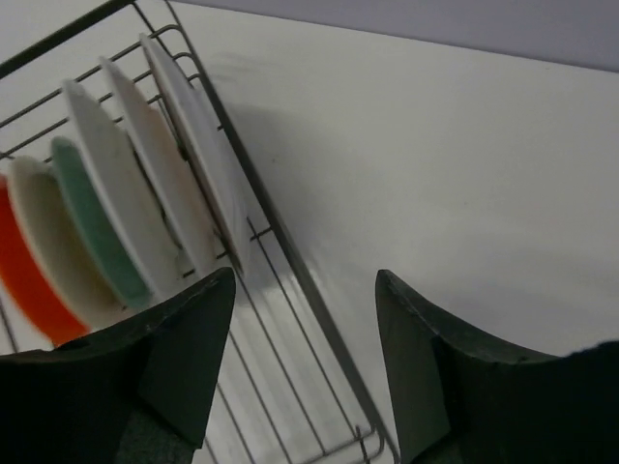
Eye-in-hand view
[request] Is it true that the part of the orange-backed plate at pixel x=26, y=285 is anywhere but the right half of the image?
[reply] yes
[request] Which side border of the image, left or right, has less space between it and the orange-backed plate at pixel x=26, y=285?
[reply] left
